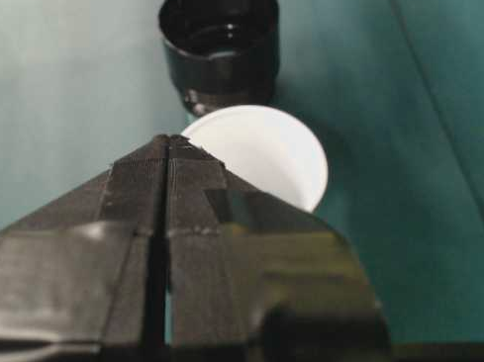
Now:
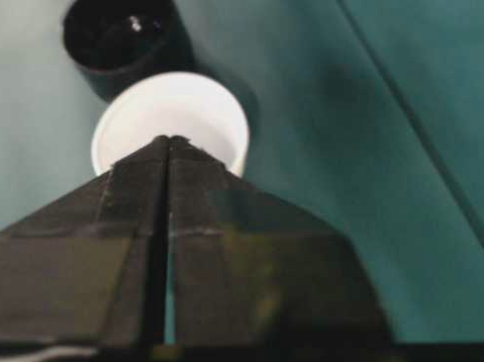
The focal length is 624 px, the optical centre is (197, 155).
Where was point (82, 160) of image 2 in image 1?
hidden
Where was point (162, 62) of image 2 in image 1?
[245, 99]
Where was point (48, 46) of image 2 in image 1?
[129, 64]
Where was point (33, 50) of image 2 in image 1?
[112, 64]
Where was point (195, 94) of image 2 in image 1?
[276, 133]
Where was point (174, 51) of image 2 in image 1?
[259, 92]
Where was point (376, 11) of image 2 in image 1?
[460, 100]
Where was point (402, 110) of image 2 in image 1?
[472, 200]
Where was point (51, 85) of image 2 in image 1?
[124, 100]
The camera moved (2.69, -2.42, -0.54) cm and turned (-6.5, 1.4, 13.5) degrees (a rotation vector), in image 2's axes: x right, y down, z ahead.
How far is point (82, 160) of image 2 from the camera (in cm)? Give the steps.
Same point in image 1: hidden, so can't triangulate
Depth: about 40.1 cm
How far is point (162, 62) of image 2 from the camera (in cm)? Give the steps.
Same point in image 1: (245, 99)
Lens distortion: small
Without the rotation = (245, 99) rotated by (6.5, -1.4, -13.5) degrees = (208, 19)
Parallax in x = 208 - 162 = 46 px
Pixels from centre = 208 - 197 = 11 px
Depth = (focal length * move right - pixels from centre * move ahead) / parallax = (624 * 2.69 - 11 * (-0.54)) / 46 = (1678.56 - (-5.94)) / 46 = 1684.5 / 46 = 36.6 cm
